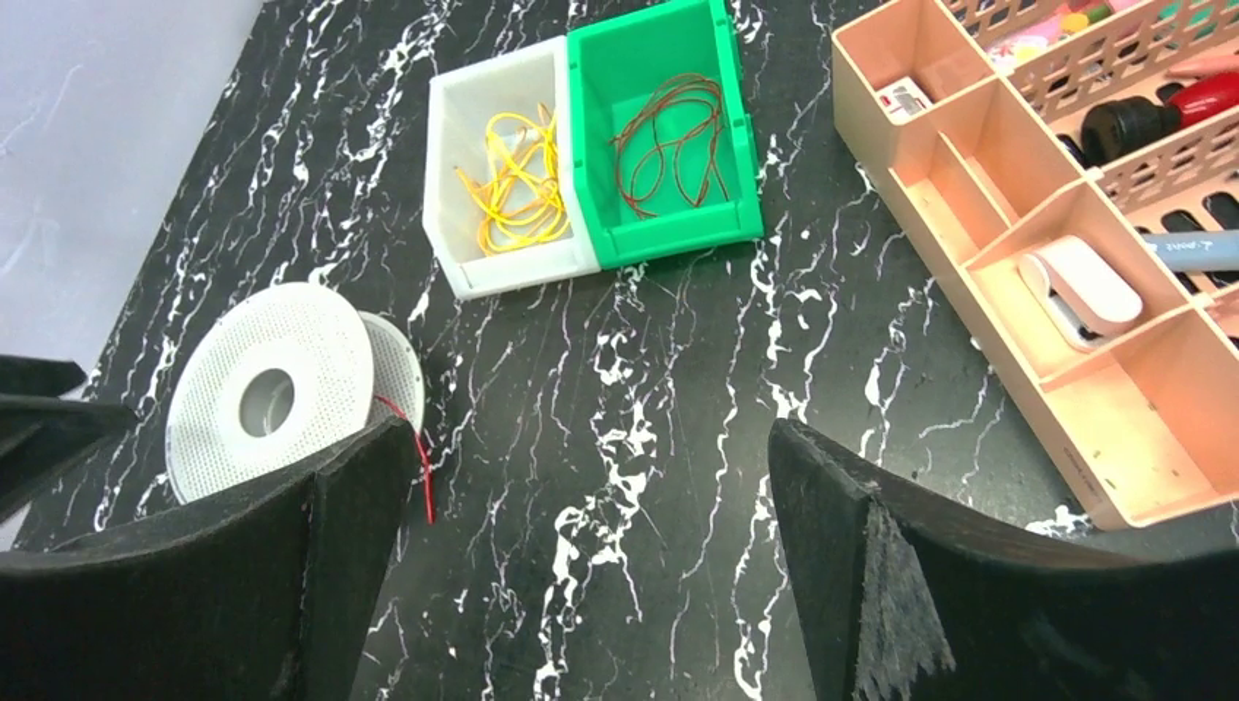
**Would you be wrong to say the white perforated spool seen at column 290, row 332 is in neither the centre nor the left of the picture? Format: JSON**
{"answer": "yes"}

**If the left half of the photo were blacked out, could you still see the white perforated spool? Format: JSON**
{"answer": "no"}

